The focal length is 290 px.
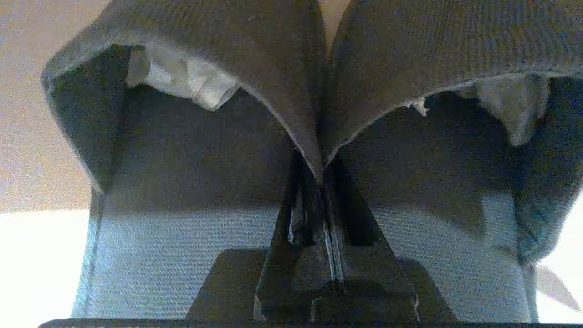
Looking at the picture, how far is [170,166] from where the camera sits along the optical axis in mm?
143

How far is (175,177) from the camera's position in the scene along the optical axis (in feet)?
0.465

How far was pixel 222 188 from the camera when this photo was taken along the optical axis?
136mm

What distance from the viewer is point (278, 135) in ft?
0.458

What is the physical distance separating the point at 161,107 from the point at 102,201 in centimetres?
5.5

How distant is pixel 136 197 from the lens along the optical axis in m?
0.140

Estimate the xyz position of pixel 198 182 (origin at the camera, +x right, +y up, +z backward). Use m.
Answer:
(-0.045, -0.009, -0.139)

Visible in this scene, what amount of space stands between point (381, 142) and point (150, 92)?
0.118 metres

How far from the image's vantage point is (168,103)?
150 mm

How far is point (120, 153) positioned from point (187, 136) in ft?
0.115

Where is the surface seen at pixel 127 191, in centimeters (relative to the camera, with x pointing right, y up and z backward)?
(-8.1, -1.3, -14.2)

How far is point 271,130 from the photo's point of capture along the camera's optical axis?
0.141 meters

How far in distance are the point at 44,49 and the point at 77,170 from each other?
0.237 ft

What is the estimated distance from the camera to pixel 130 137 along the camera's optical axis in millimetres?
147
